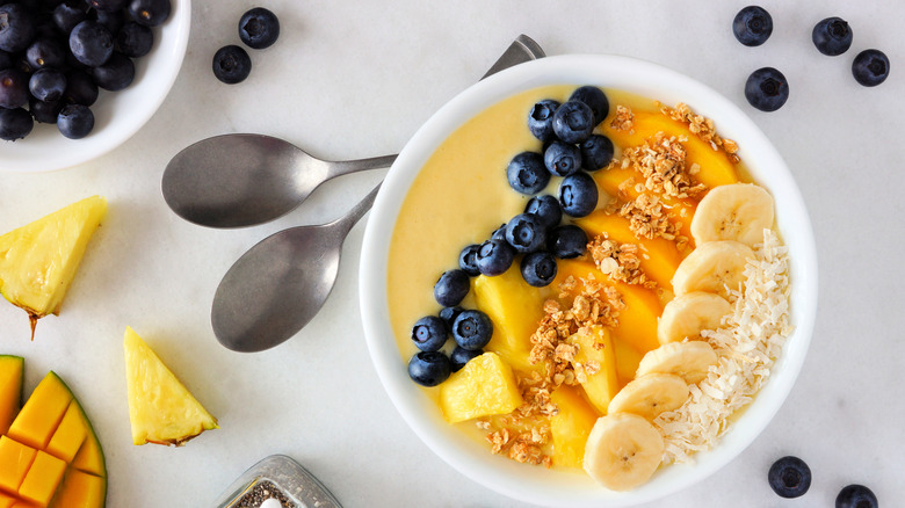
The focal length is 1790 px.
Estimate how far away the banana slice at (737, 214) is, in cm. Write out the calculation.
Opposite edges: (692, 218), (774, 218)
Actual span ≈ 3.3 cm
Span in pixels = 774 - 692 = 82 px
Depth = focal length × actual span / span in pixels = 1790 × 3.3 / 82 = 72.0 cm
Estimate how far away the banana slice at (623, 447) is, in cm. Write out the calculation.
Opposite edges: (584, 452), (664, 452)
Actual span ≈ 3.1 cm
Span in pixels = 664 - 584 = 80 px
Depth = focal length × actual span / span in pixels = 1790 × 3.1 / 80 = 69.4 cm
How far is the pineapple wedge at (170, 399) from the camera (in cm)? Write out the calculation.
Opposite edges: (126, 328), (217, 429)
Actual span ≈ 5.9 cm
Span in pixels = √((217 - 126)² + (429 - 328)²) = 136 px
Depth = focal length × actual span / span in pixels = 1790 × 5.9 / 136 = 77.7 cm
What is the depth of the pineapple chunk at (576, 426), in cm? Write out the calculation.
Opposite edges: (574, 388), (573, 468)
Actual span ≈ 3.2 cm
Span in pixels = √((574 - 573)² + (468 - 388)²) = 80 px
Depth = focal length × actual span / span in pixels = 1790 × 3.2 / 80 = 71.6 cm
